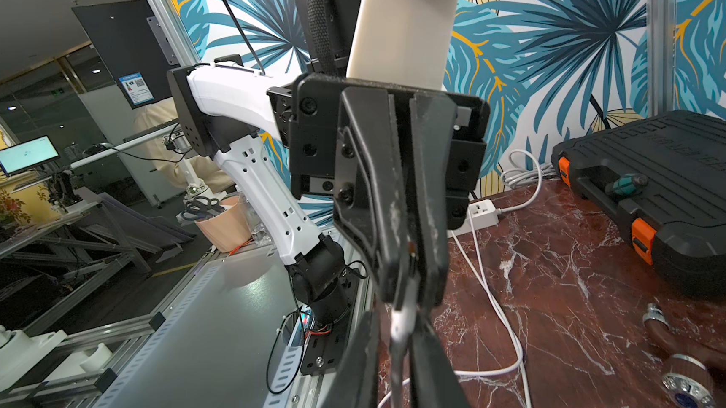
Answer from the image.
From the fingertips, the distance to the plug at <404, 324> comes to 24 millimeters.
